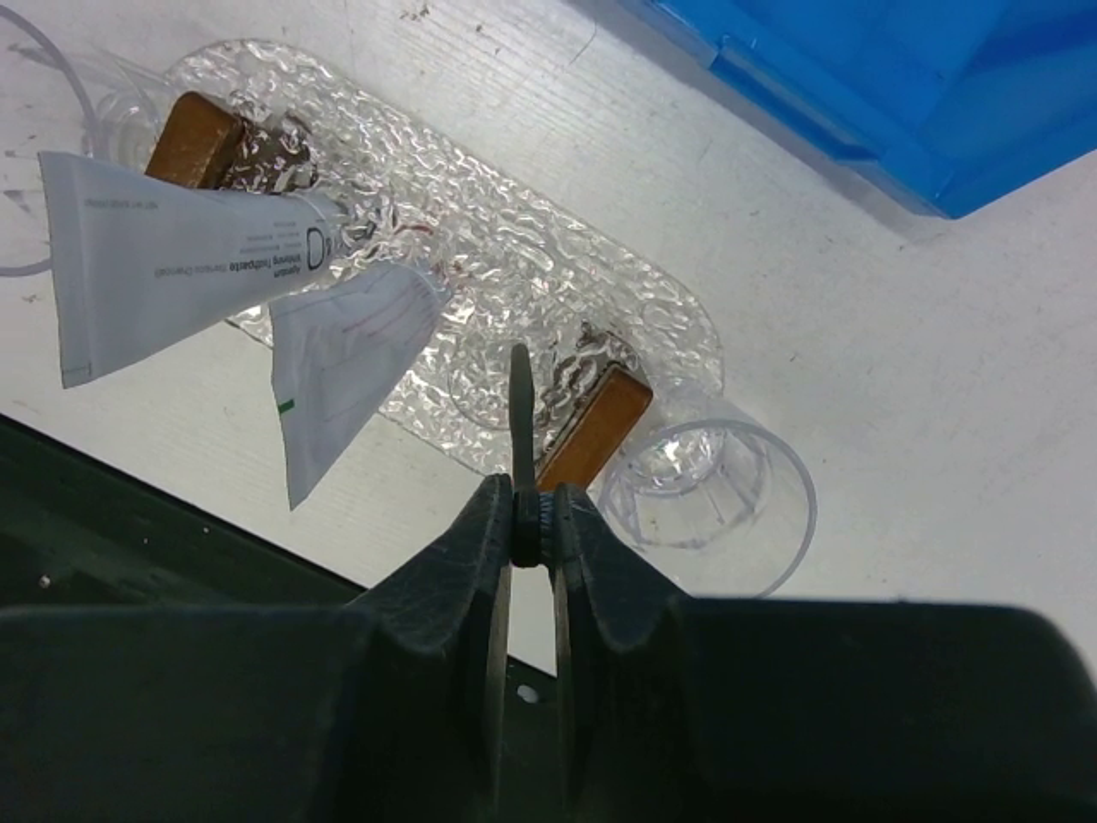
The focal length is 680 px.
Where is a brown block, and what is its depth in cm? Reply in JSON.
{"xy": [619, 398], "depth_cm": 24.8}
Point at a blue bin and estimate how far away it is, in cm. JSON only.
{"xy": [953, 102], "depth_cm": 27.4}
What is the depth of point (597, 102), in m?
0.291
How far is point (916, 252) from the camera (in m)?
0.310
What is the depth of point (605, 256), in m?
0.311
